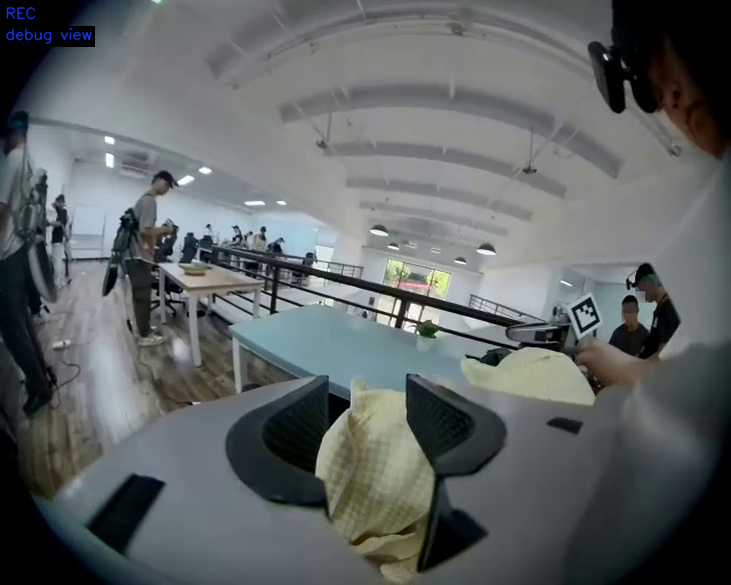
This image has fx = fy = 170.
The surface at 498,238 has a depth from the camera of 519 cm.
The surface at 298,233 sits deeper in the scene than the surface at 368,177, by 70 cm.
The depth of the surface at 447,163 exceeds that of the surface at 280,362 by 243 cm.
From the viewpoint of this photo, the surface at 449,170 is 322 cm away.
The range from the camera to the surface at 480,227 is 474 cm.
